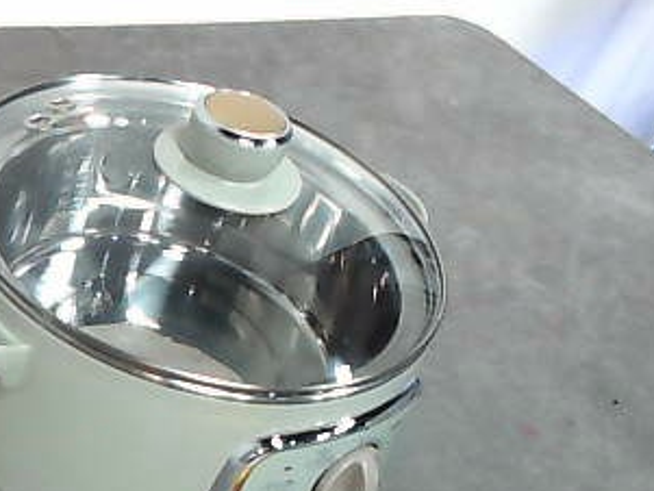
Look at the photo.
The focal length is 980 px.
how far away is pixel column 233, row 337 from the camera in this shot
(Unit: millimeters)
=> Roughly 574 millimeters.
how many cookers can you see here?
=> just one
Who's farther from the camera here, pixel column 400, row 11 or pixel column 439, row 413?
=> Pixel column 400, row 11.
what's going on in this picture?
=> a pale green electric pot with a shiny metal inside and a see-through lid is sitting on a grey surface.
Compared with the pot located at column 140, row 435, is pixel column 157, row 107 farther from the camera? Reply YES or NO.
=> YES.
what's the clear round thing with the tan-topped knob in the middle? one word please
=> lid
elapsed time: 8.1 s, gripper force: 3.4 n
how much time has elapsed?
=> 8.1 seconds
